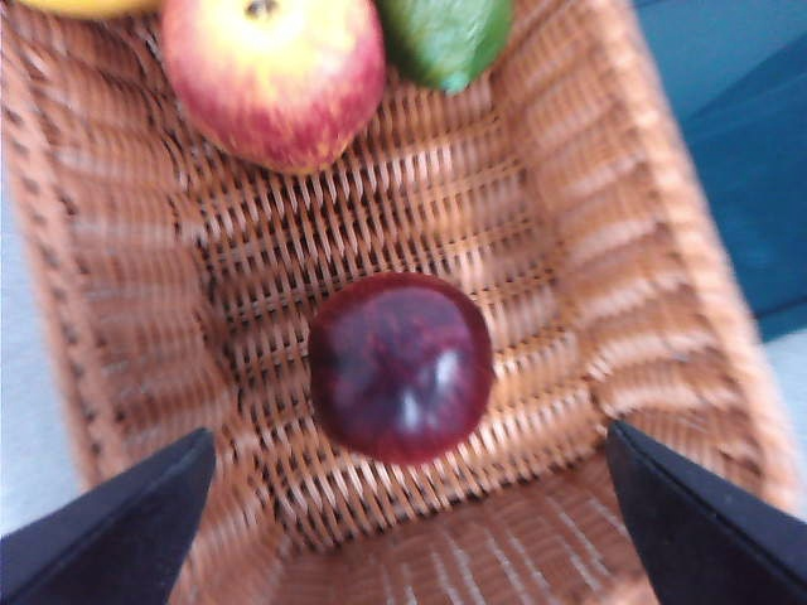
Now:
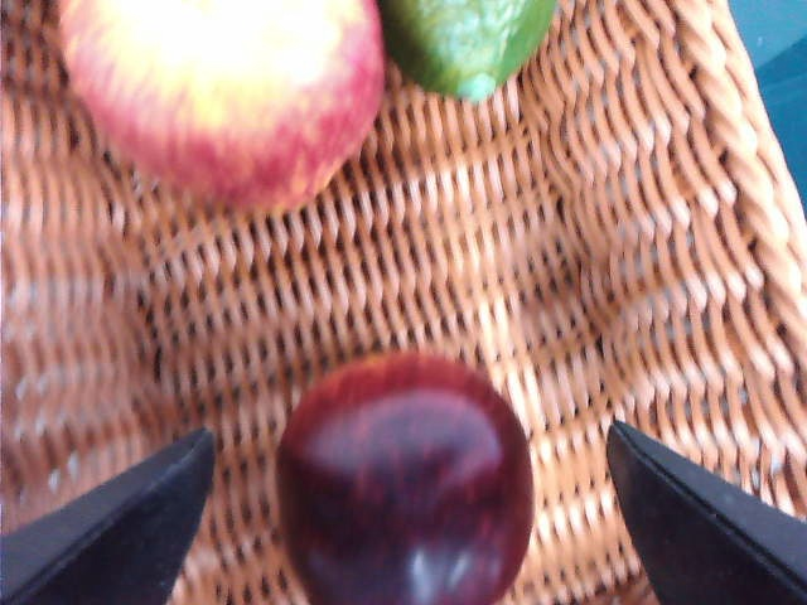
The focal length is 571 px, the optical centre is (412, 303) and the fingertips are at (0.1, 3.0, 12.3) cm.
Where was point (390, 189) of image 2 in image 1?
[390, 162]
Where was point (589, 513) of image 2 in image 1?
[545, 412]
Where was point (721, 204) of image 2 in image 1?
[634, 164]
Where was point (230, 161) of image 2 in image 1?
[278, 128]
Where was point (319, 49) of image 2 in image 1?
[341, 50]
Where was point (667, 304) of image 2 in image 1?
[600, 243]
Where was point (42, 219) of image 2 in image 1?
[133, 178]
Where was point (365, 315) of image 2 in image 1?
[370, 257]
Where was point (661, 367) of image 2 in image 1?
[597, 294]
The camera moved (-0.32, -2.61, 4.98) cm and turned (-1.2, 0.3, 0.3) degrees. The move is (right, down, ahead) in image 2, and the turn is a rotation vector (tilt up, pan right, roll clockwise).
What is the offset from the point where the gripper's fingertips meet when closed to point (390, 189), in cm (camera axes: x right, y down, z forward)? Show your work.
Match in image 1: (390, 162)
Lens distortion: small
With the camera's turn undone = (390, 162) rotated by (1.2, -0.3, -0.3) degrees = (386, 149)
Disparity in y = 149 - 189 = -40 px
Pixels from centre = 149 - 303 = -154 px
Depth = (focal length · move down - pixels from centre · move ahead) / disparity = (571 · (-2.61) - (-154) · 4.98) / (-40) = (-1490.31 - (-766.92)) / (-40) = -723.39 / (-40) = 18.1 cm
Right of the camera = (x - centre x) · depth / focal length = (390 - 412) · 18.1 / 571 = -0.7 cm
Down from the camera = (y - centre y) · depth / focal length = (189 - 303) · 18.1 / 571 = -3.6 cm
Offset = (right, down, depth) - fingertips = (-0.7, -3.6, 18.1) - (0.1, 3.0, 12.3) = (-0.8, -6.6, 5.8) cm
Would the fingertips close on that exact spot? no
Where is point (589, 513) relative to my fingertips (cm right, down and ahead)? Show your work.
Match in image 1: (545, 412)
Lens distortion: small
With the camera's turn undone = (545, 412) rotated by (1.2, -0.3, -0.3) degrees = (542, 399)
Disparity in y = 399 - 513 = -114 px
Pixels from centre = 399 - 303 = 96 px
Depth = (focal length · move down - pixels from centre · move ahead) / disparity = (571 · (-2.61) - 96 · 4.98) / (-114) = (-1490.31 - 478.08) / (-114) = -1968.39 / (-114) = 17.3 cm
Right of the camera = (x - centre x) · depth / focal length = (589 - 412) · 17.3 / 571 = 5.4 cm
Down from the camera = (y - centre y) · depth / focal length = (513 - 303) · 17.3 / 571 = 6.4 cm
Offset = (right, down, depth) - fingertips = (5.4, 6.4, 17.3) - (0.1, 3.0, 12.3) = (5.3, 3.4, 5.0) cm
Would the fingertips close on that exact spot? no
